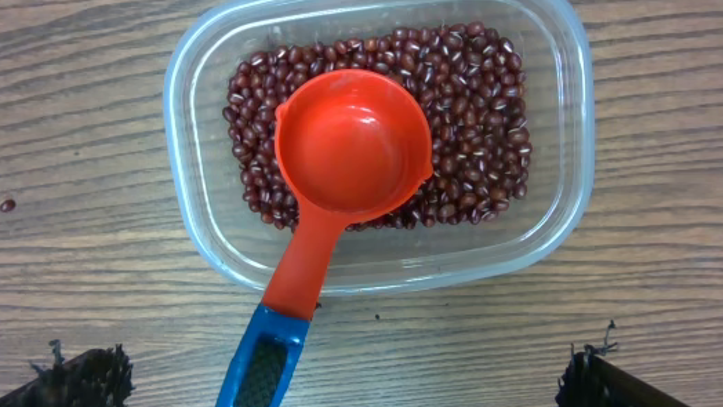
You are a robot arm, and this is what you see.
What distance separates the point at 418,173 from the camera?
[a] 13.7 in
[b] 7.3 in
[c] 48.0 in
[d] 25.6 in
b
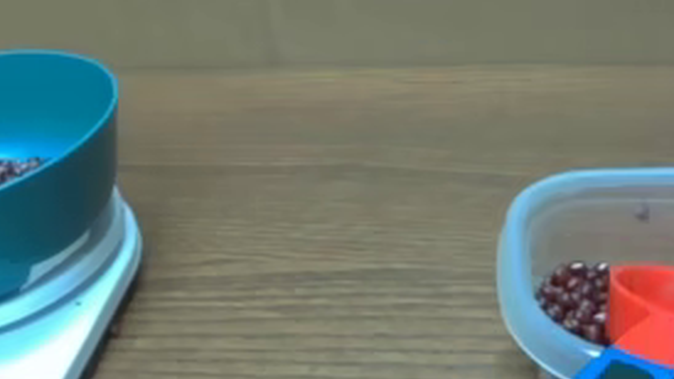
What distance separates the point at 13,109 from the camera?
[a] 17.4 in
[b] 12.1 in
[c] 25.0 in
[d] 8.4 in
a
